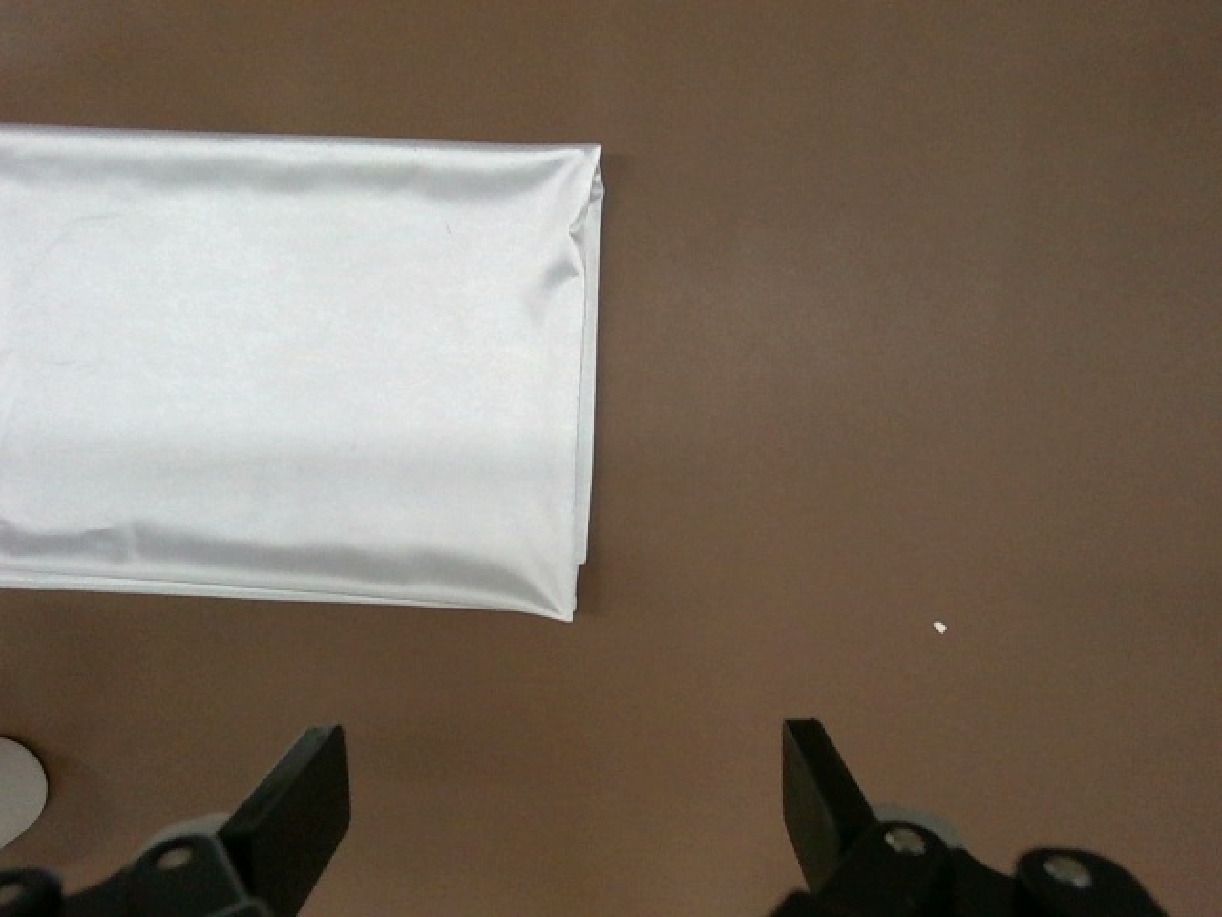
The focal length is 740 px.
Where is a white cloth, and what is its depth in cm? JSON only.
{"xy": [298, 358], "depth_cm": 56.0}
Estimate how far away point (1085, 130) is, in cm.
52.6
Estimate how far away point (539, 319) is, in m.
0.55
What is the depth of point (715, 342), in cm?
55.1
